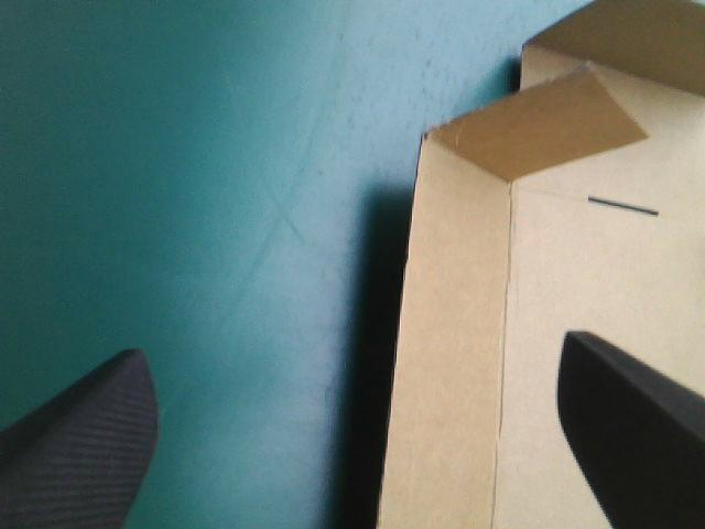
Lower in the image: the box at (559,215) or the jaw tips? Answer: The jaw tips.
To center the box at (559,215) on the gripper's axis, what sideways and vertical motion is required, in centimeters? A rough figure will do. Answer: 14 centimeters to the right, then 5 centimeters down.
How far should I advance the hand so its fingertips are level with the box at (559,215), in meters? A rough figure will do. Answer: 0.25 meters.
